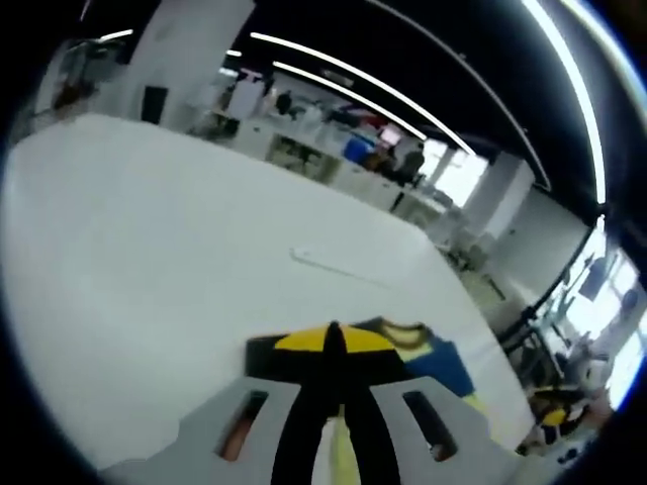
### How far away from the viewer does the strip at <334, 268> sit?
Maybe 0.493 m.

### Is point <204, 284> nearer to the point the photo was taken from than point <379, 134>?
Yes

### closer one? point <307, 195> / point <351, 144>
point <307, 195>

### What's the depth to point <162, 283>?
That's 0.244 m.

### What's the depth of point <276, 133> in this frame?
Depth: 2.018 m.

